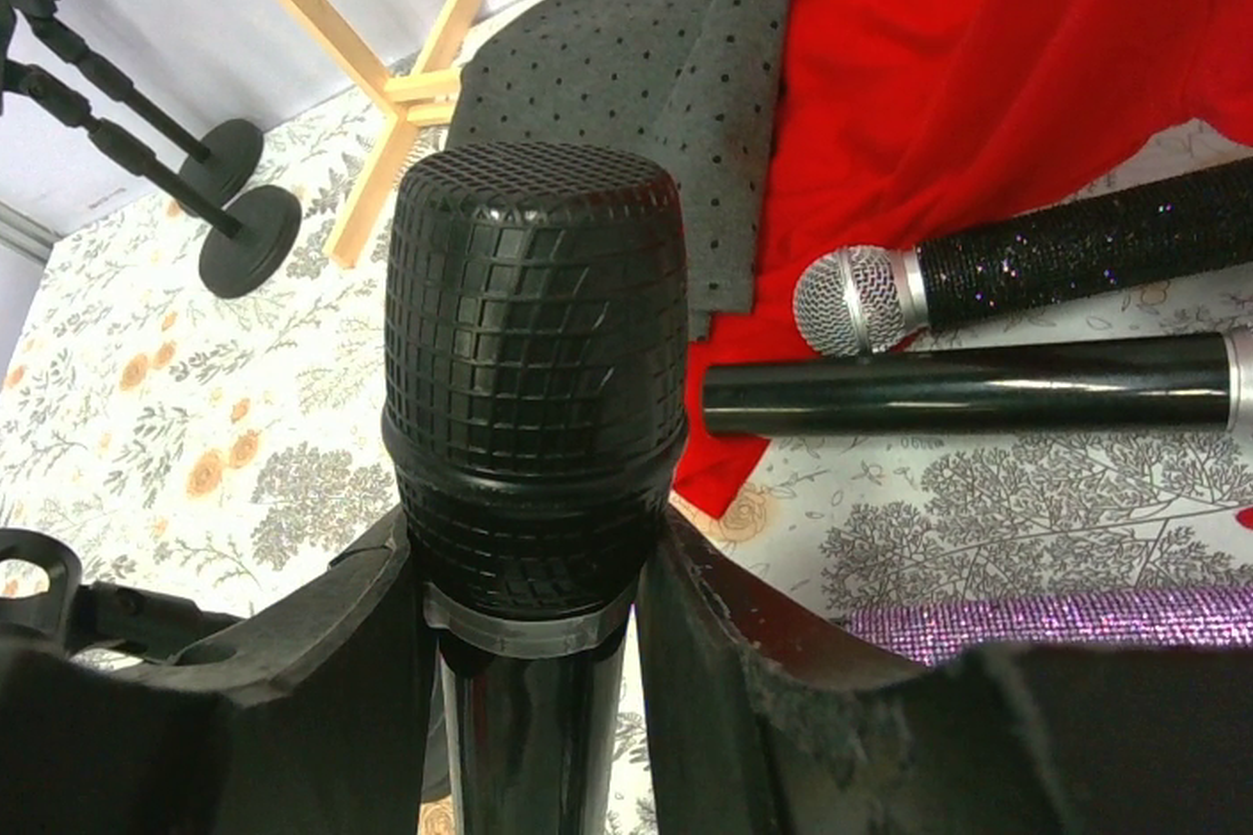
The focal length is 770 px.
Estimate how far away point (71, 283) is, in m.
0.83
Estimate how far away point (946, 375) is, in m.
0.30
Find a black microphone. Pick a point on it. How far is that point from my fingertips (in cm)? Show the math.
Where the fingertips would meet: at (538, 512), depth ≈ 14.9 cm
Black microphone: at (537, 253), depth ≈ 8.7 cm
Forward = object depth - fingertip depth = 8.7 - 14.9 = -6.2 cm
Right of the fingertips ≈ 0.0 cm
Down from the fingertips ≈ -3.7 cm
Total distance = √(forward² + right² + down²) = √((-6.2)² + 0.0² + (-3.7)²) = 7.2 cm
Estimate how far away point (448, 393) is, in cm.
9.5
